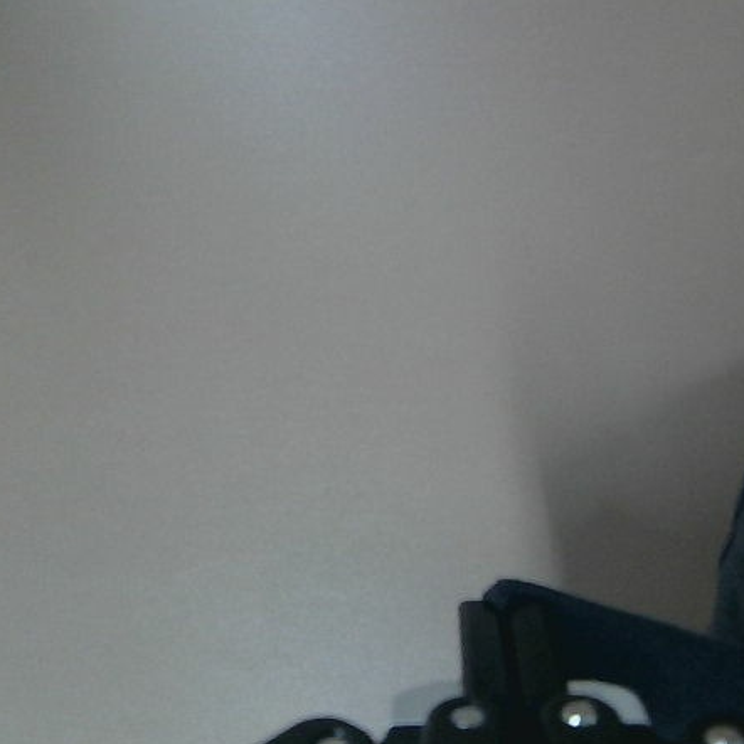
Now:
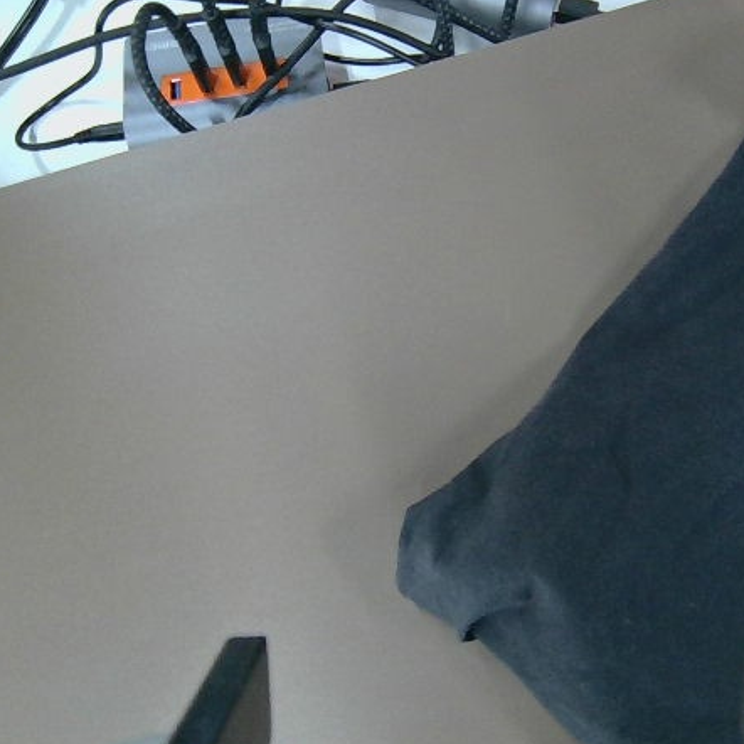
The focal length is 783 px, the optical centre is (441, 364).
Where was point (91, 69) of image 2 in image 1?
out of view
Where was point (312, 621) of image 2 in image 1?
[259, 247]
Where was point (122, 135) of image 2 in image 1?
out of view
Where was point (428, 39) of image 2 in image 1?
out of view
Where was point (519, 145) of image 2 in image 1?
out of view
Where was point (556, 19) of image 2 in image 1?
out of view
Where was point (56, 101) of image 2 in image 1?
out of view
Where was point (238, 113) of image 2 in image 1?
out of view
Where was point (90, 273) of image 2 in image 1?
out of view
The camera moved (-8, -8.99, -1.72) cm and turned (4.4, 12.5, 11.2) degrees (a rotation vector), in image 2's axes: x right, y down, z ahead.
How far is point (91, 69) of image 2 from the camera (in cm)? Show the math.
Match in image 1: out of view, so can't triangulate
Depth by eye ≈ 39.3 cm
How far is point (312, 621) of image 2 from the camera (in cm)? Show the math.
Match in image 1: (259, 247)
Lens distortion: small
Without the rotation = (259, 247) rotated by (-4.4, -12.5, -11.2) degrees = (54, 358)
Disparity in y = 358 − 621 = -263 px
Pixels from centre = 358 − 364 = -6 px
Depth = (focal length × move down − pixels from centre × move ahead) ÷ disparity = (783 × (-8.99) − (-6) × (-1.72)) ÷ (-263) = (-7039.17 − 10.32) ÷ (-263) = -7049.49 ÷ (-263) = 26.8 cm
